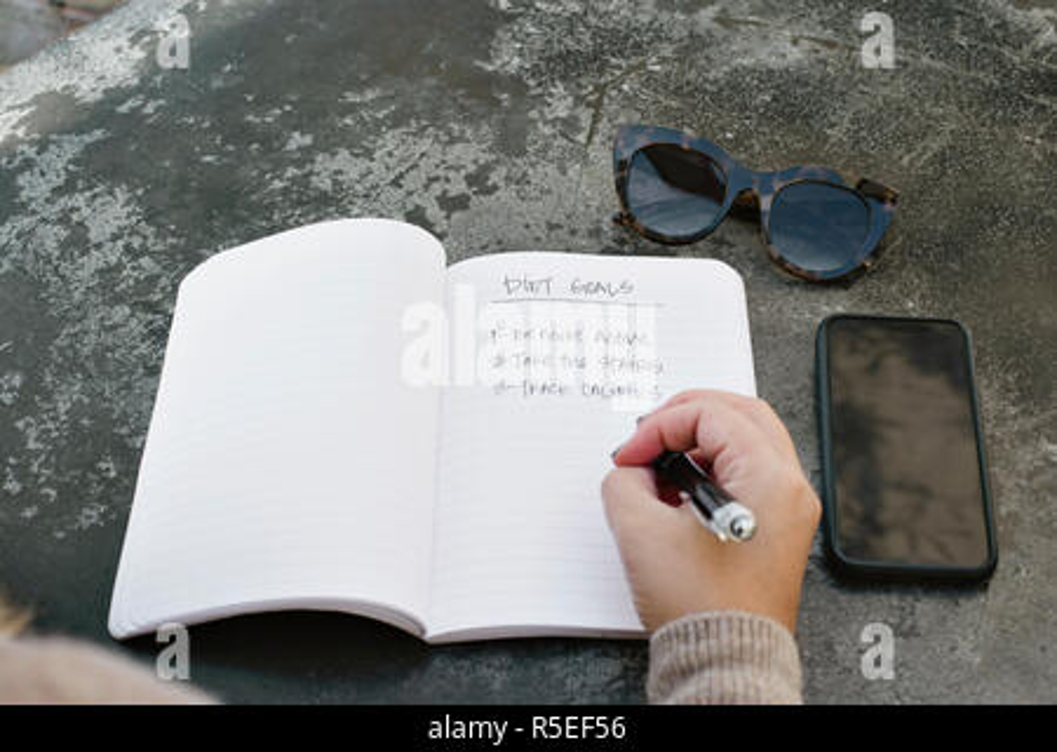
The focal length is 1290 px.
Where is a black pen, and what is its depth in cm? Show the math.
Position in the image: (705, 497)
Edges: (661, 454), (750, 536)
Apparent span = √((750 - 661)² + (536 - 454)²) = 121 px
True span ≈ 5.2 cm
Depth = focal length · true span / apparent span = 1290 · 5.2 / 121 = 55.4 cm
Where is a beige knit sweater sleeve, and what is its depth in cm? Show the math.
Position in the image: (724, 661)
Edges: (651, 659), (799, 663)
Apparent span = √((799 - 651)² + (663 - 659)²) = 148 px
True span ≈ 6.2 cm
Depth = focal length · true span / apparent span = 1290 · 6.2 / 148 = 54.0 cm
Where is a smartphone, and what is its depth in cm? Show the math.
Position in the image: (903, 450)
Edges: (879, 318), (924, 576)
Apparent span = √((924 - 879)² + (576 - 318)²) = 262 px
True span ≈ 12.7 cm
Depth = focal length · true span / apparent span = 1290 · 12.7 / 262 = 62.5 cm
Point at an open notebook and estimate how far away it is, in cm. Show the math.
Position in the image: (412, 431)
Edges: (135, 501), (750, 346)
Apparent span = √((750 - 135)² + (501 - 346)²) = 634 px
True span ≈ 30.4 cm
Depth = focal length · true span / apparent span = 1290 · 30.4 / 634 = 61.9 cm
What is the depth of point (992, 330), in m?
0.678
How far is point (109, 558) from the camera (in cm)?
62.1
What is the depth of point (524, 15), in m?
0.809
